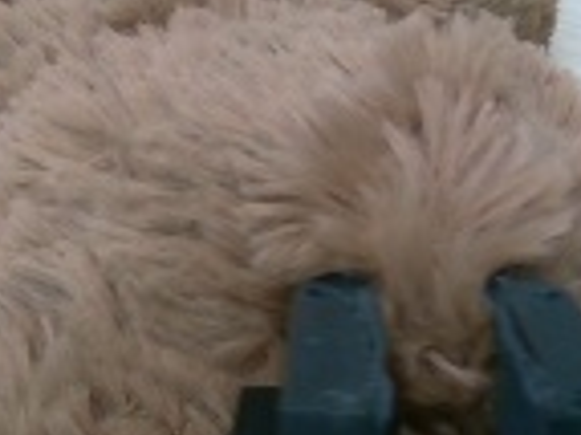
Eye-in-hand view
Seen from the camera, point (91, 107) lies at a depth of 11.5 centimeters.
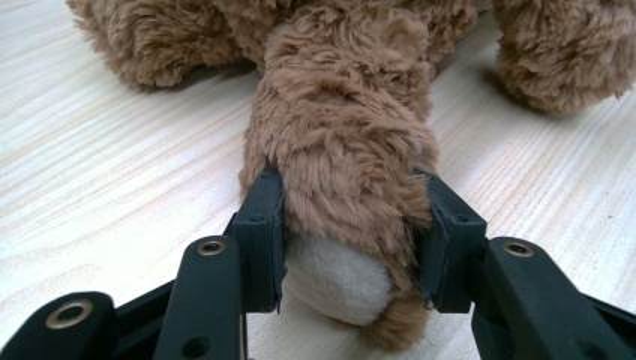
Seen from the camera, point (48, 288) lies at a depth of 11.5 centimeters.
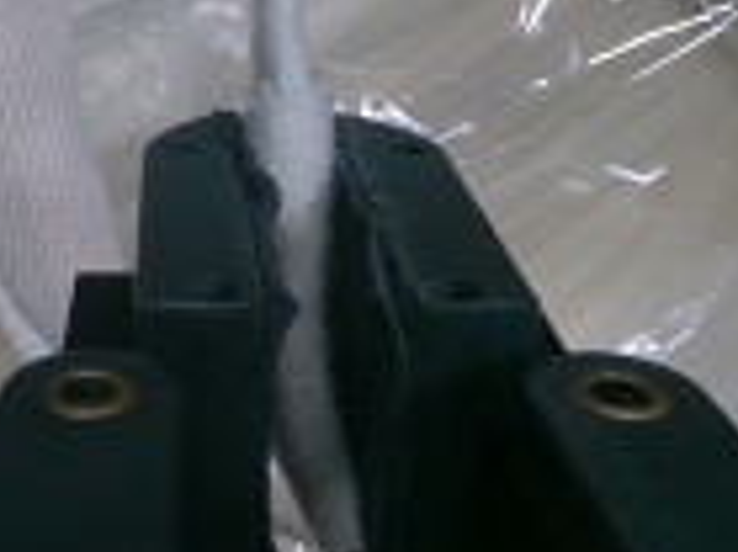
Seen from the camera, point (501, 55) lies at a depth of 34.9 centimeters.
